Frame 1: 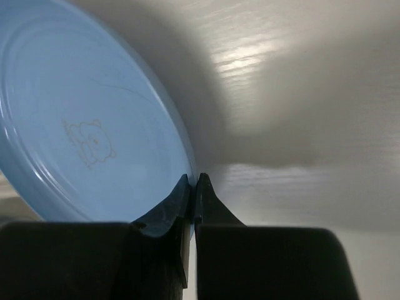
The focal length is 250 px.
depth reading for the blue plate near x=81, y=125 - 17.6 cm.
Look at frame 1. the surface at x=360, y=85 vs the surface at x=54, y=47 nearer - The surface at x=360, y=85.
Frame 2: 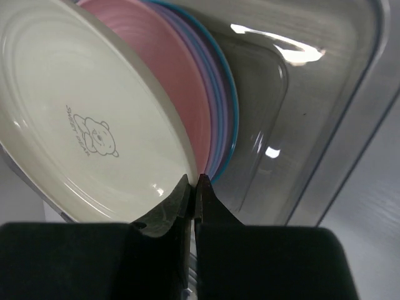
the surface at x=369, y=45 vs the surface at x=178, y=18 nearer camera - The surface at x=369, y=45.
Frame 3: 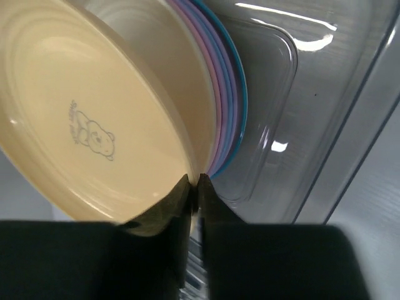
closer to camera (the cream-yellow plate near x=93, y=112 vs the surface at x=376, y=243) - The cream-yellow plate near x=93, y=112.
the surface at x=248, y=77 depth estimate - 22.3 cm.
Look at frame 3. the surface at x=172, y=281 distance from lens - 6.8 cm.
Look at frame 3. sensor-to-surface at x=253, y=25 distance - 20.5 cm.
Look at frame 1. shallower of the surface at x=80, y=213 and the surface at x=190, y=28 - The surface at x=190, y=28.
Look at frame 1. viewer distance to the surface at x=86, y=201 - 21.4 cm.
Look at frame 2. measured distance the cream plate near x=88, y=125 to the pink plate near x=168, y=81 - 6.7 cm.
